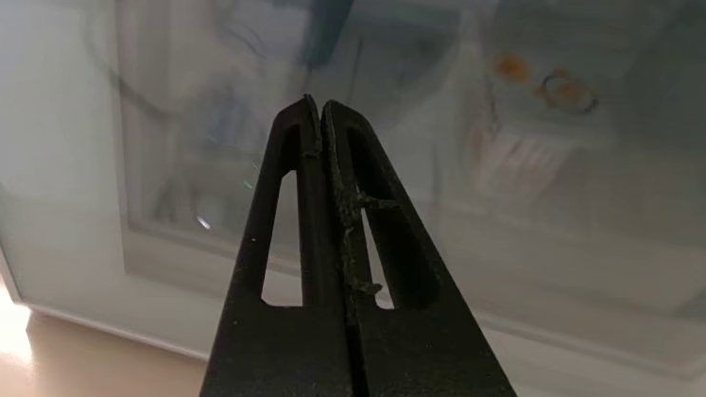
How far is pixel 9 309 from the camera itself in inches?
12.27

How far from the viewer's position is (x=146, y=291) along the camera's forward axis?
0.273 meters

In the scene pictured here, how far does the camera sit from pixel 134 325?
29.8cm

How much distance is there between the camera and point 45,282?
27.9 centimetres

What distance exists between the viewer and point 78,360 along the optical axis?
1.006 ft

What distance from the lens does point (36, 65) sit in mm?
172

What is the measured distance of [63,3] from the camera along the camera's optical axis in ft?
0.513

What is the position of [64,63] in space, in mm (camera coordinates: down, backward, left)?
(-40, -172, 86)

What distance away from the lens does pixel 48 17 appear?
15.9 centimetres

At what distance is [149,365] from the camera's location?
1.033 ft
